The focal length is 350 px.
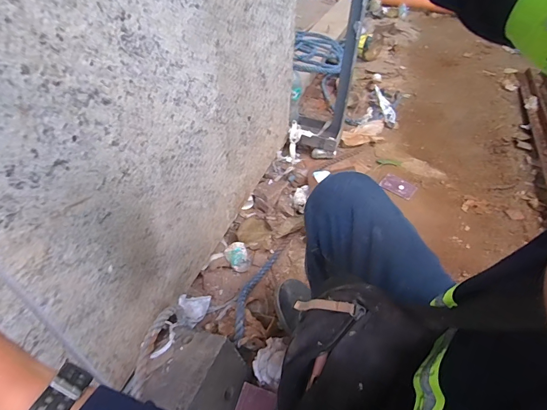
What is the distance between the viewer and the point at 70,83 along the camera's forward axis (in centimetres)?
40.5

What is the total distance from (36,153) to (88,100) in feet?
0.303

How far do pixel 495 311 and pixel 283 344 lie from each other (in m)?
0.623

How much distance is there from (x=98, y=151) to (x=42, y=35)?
0.509 feet

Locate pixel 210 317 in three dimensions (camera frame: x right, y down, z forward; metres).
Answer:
(-0.163, 0.289, 0.888)

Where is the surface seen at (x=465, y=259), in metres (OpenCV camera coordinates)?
(0.590, 0.167, 1.063)

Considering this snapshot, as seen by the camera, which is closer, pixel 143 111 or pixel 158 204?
pixel 143 111

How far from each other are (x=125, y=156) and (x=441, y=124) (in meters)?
1.589

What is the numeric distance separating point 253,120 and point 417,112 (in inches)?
44.62

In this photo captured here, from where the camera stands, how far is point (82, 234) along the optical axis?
49.1cm

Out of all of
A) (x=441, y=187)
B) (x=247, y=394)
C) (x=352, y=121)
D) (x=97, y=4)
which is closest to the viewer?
(x=97, y=4)

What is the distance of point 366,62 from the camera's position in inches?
81.79

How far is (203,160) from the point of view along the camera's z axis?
770 mm

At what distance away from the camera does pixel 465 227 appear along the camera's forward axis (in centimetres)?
117.4

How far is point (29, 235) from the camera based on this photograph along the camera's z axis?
411 mm

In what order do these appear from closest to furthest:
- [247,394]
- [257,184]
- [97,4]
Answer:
[97,4] → [247,394] → [257,184]

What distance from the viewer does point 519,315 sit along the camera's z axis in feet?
0.774

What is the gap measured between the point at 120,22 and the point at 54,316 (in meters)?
0.411

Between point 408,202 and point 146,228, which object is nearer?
point 146,228

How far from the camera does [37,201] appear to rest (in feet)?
1.343

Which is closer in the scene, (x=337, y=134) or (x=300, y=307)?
(x=300, y=307)

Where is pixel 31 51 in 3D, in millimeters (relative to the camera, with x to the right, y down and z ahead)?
(-247, -157, 352)

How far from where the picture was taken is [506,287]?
25.6cm
